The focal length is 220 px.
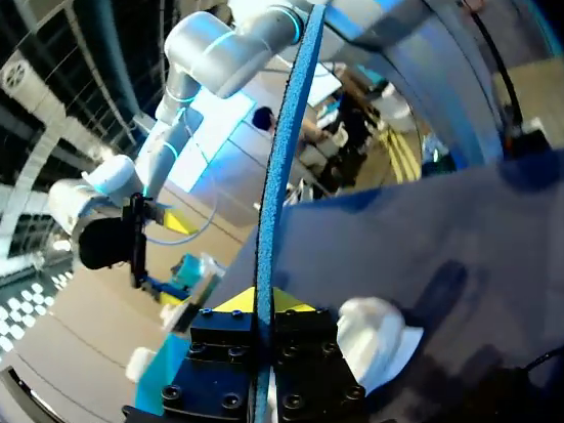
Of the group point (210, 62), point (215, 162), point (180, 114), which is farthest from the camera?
point (215, 162)

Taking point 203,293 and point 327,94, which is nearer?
point 203,293

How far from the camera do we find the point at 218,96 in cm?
34.7

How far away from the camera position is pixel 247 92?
2190 millimetres

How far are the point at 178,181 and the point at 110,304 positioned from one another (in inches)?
67.05

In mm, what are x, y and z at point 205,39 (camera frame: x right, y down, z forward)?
(-126, -299, 270)

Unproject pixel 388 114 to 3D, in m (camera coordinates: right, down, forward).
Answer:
(1.027, -0.905, 1.728)

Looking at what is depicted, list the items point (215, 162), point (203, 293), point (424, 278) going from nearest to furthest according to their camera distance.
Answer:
point (424, 278), point (203, 293), point (215, 162)

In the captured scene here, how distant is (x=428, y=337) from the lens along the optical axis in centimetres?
19.8

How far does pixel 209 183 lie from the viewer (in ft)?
6.836

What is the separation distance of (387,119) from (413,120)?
0.315 meters

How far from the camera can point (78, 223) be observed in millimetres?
175

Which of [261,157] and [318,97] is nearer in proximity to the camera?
[261,157]

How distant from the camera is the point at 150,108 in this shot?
5.109 m

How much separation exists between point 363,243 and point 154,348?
2.625 m

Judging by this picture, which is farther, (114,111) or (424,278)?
(114,111)

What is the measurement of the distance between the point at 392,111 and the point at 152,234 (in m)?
2.708

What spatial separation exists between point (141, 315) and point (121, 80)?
5039 millimetres

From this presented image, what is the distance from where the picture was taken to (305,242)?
0.613 m

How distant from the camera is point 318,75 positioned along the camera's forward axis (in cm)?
206.0

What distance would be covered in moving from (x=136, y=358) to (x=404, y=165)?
313.5cm

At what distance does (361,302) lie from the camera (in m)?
0.208

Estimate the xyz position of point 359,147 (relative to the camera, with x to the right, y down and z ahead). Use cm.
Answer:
(87.4, -69.5, 223.0)
